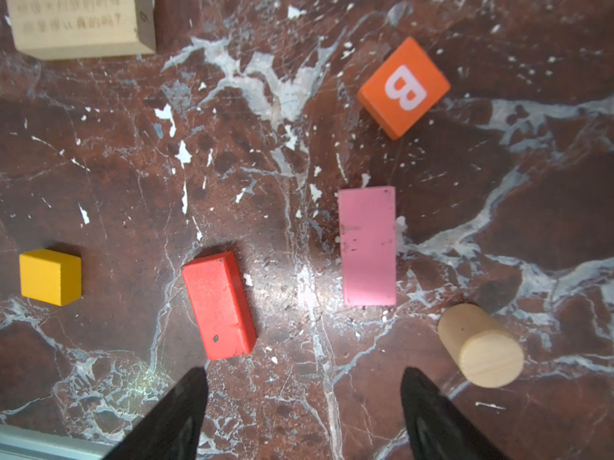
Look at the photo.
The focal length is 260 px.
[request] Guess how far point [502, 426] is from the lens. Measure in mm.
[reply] 167 millimeters from the camera.
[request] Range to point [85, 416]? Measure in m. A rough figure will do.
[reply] Point [85, 416] sits about 0.21 meters away.
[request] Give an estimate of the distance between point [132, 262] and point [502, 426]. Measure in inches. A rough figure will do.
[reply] Looks like 10 inches.
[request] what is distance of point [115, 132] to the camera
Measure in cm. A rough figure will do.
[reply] 16 centimeters, roughly.
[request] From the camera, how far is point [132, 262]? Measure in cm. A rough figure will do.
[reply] Depth: 17 centimeters.
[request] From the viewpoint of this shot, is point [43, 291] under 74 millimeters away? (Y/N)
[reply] N
